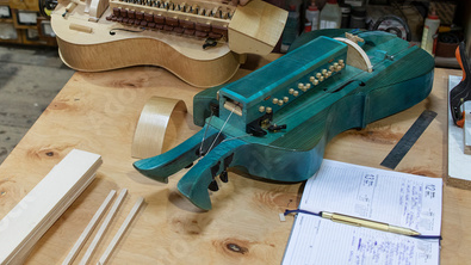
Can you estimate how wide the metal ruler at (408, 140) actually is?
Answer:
Roughly 0.02m.
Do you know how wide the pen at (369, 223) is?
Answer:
Roughly 0.01m.
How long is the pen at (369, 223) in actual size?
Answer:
Roughly 0.14m.
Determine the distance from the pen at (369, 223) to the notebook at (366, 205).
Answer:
Roughly 0.04m.
